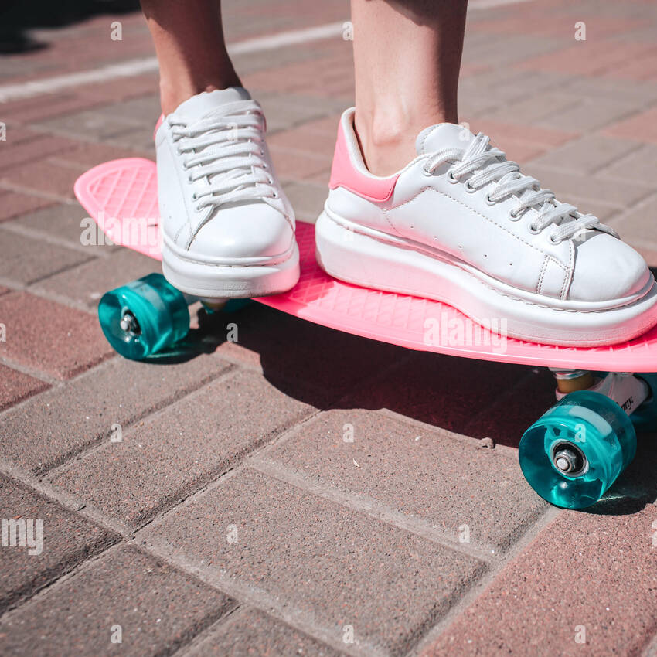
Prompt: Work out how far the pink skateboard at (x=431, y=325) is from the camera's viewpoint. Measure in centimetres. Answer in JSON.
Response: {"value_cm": 66.8}

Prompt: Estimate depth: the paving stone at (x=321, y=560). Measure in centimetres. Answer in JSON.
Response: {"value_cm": 58.9}

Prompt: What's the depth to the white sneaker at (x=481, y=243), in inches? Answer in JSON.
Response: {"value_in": 25.6}

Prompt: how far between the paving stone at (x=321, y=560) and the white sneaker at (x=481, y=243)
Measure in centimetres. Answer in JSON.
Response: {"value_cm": 20.2}

